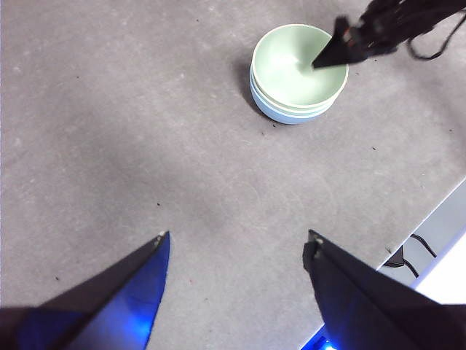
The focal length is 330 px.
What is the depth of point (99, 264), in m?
0.416
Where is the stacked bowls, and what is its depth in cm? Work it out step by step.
Location: (294, 76)
Edges: (271, 31), (318, 115)
Size in the image = √((318 - 271)² + (115 - 31)²) = 96 px
True size ≈ 14.6 cm
Distance = focal length × true size / size in the image = 330 × 14.6 / 96 = 50.2 cm
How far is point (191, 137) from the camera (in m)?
0.505
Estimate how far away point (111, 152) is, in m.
0.477
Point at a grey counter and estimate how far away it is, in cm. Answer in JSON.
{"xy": [131, 131], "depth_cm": 49.5}
